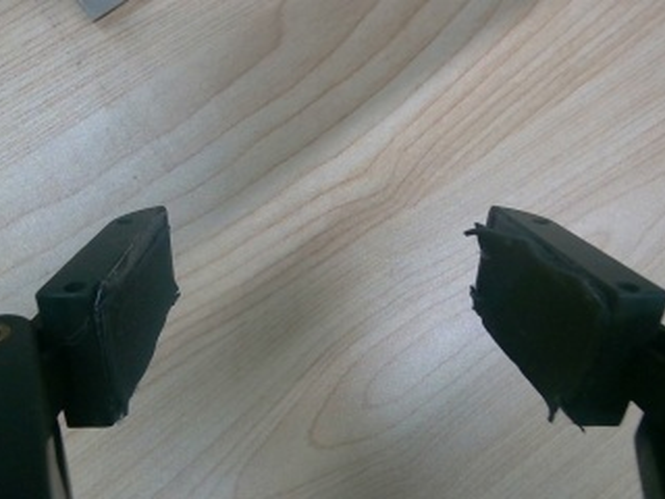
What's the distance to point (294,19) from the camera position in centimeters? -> 15.6 centimeters
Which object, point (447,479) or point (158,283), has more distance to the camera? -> Point (447,479)
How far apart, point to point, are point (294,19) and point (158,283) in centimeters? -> 10.9 centimeters
